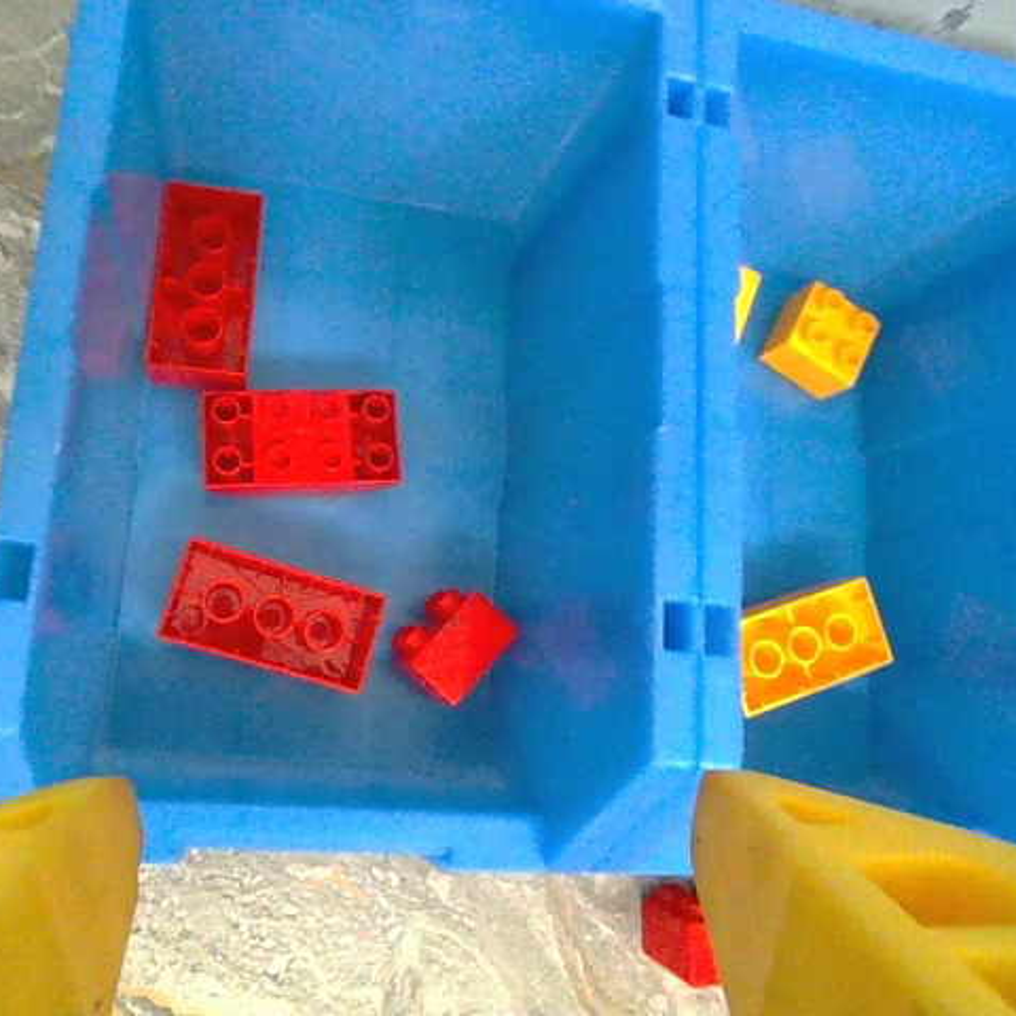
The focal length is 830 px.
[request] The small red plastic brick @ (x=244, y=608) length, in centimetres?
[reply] 6.5
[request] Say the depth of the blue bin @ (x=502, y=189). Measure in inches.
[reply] 11.7
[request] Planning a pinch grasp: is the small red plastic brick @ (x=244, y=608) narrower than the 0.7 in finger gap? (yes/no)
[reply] no
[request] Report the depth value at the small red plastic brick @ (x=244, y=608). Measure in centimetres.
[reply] 25.4
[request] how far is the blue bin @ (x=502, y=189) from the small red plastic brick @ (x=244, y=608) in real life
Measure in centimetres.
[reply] 17.3
